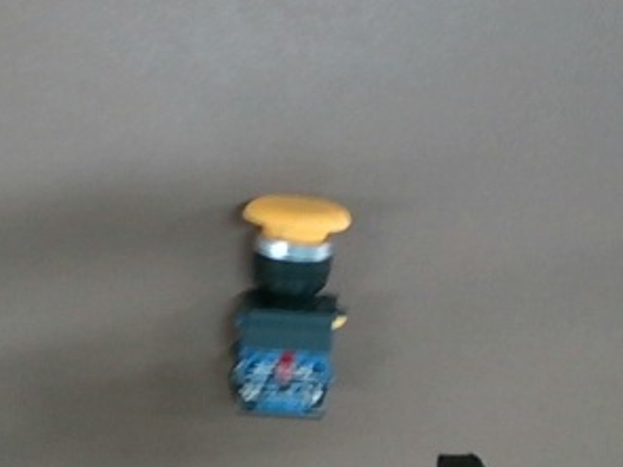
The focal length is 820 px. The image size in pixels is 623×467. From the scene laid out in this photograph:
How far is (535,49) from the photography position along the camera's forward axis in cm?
32.4

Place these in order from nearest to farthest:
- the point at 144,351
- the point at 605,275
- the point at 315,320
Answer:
the point at 315,320, the point at 144,351, the point at 605,275

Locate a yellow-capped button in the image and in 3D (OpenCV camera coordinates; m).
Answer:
(286, 299), at (-0.010, 0.024, 0.304)

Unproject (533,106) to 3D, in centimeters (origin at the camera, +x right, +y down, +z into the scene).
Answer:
(8.7, -5.1, 32.8)

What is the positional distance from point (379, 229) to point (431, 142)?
4.0cm

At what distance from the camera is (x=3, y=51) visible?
0.968ft

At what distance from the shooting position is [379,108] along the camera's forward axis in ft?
1.048

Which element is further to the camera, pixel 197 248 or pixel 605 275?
pixel 605 275

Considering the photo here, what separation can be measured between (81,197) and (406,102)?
0.431ft

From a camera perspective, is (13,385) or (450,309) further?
(450,309)

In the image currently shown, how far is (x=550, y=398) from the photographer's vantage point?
350 millimetres

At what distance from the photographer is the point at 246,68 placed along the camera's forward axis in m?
0.309

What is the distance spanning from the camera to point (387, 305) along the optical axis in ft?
1.095

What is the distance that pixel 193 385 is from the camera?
1.076ft

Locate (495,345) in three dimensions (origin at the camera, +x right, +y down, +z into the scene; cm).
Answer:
(7.4, 4.5, 34.3)

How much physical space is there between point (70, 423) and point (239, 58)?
158mm

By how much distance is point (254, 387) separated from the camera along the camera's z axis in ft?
0.999

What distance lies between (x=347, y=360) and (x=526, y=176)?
103 mm
